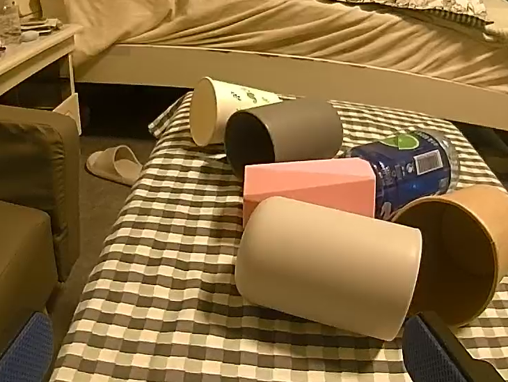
**I'm wondering whether the white paper cup seen at [340, 269] is less wide than 2.7 cm. (yes/no)**
no

**Which has the larger depth value, the white paper cup seen at [340, 269] or the brown cup seen at [472, 238]?**
the brown cup

